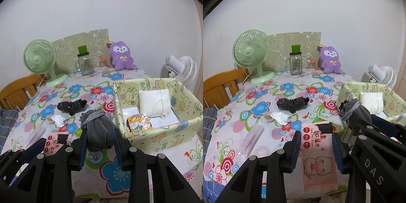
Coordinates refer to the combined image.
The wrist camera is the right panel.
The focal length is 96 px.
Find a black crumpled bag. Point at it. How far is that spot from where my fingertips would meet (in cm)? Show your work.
Where the fingertips would meet: pixel (315, 134), depth ~ 13.1 cm
Black crumpled bag: pixel (293, 103), depth ~ 29.6 cm
Forward = object depth - fingertip depth = 29.6 - 13.1 = 16.5 cm
Right of the fingertips ~ -7.1 cm
Down from the fingertips ~ -5.3 cm
Straight-line distance = sqrt(forward**2 + right**2 + down**2) = sqrt(16.5**2 + (-7.1)**2 + (-5.3)**2) = 18.7 cm
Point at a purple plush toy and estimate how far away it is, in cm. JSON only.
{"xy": [330, 59], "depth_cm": 55.5}
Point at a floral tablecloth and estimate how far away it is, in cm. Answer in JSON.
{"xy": [260, 109], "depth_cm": 30.7}
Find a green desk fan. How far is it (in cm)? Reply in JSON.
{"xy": [251, 51], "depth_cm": 32.3}
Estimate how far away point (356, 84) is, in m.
0.260
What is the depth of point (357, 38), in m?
0.578
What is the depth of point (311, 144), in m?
0.110
